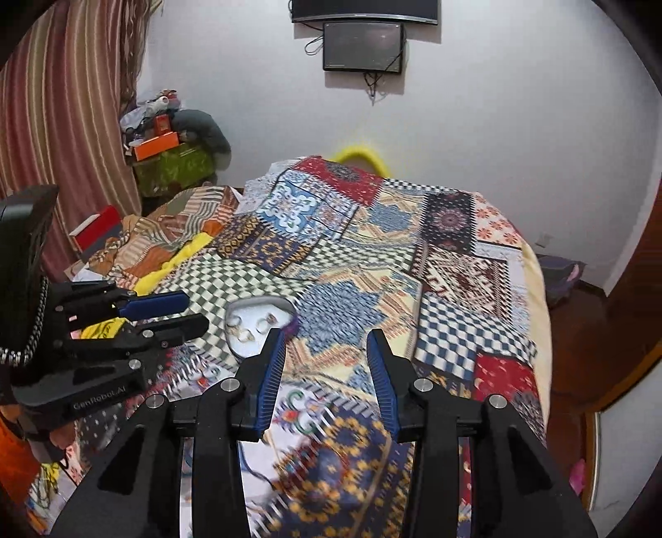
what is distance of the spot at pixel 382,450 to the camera ~19.2 centimeters
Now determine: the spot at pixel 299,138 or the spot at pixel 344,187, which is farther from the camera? The spot at pixel 299,138
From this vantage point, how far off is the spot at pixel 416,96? ~98.3 centimeters
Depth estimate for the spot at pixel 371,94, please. ~105.5 centimeters
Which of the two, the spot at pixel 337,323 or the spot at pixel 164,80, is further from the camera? The spot at pixel 164,80
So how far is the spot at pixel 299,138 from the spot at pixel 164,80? ~129.7 centimeters
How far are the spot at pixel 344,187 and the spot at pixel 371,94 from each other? ~79.9 centimeters
